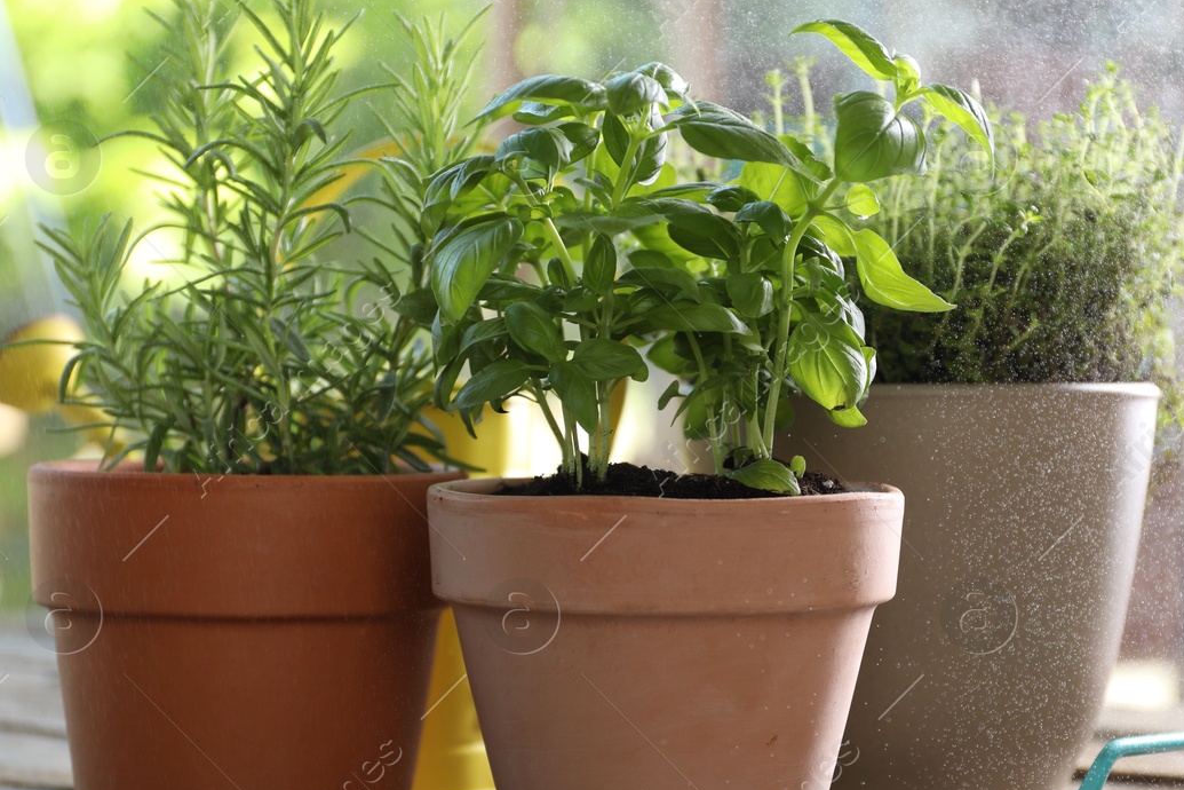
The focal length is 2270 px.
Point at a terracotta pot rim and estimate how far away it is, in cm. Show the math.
Position in the image: (640, 503)
Endpoints: (427, 495), (899, 499)
Apparent size = sqrt((899 - 427)^2 + (499 - 495)^2) = 472 px
Real size: about 12.7 cm
Depth = focal length * real size / apparent size = 2270 * 12.7 / 472 = 61.1 cm
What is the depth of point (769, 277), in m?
0.618
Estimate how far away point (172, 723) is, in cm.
64.0
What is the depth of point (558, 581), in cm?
58.9
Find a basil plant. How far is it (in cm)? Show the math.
Position in the image: (674, 253)
Endpoints: (438, 314), (987, 137)
Apparent size = sqrt((987 - 438)^2 + (314 - 137)^2) = 577 px
Real size: about 15.6 cm
Depth = focal length * real size / apparent size = 2270 * 15.6 / 577 = 61.4 cm
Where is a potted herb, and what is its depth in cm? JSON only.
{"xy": [249, 467], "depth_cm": 67.4}
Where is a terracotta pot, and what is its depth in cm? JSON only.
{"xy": [664, 686], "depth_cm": 59.1}
